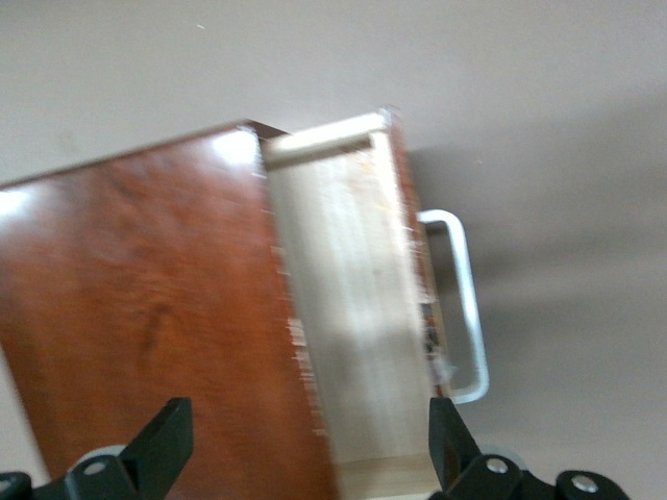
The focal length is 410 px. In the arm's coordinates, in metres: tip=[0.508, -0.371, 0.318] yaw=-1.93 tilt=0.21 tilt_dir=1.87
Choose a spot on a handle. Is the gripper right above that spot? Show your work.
Handle: pixel (471, 393)
Spot straight below the gripper: (359, 283)
Offset right in the image ≈ 0.120 m
Offset up in the image ≈ -0.177 m
Image right, in the arm's axes = (cos(yaw), sin(yaw)) = (cos(-1.93), sin(-1.93)) = (-0.352, -0.936)
Image up, in the arm's axes = (-sin(yaw), cos(yaw)) = (0.936, -0.352)
Move = offset right × image right + offset up × image up = 0.120 × (-0.352, -0.936) + (-0.177) × (0.936, -0.352) = (-0.208, -0.050) m
Goal = tip + move = (0.508, -0.371) + (-0.208, -0.050) = (0.300, -0.421) m
Length of the move = √((-0.208)² + (-0.050)²) = 0.214 m
Lined up (within 0.02 m)? 0.214 ≥ 0.02, so no
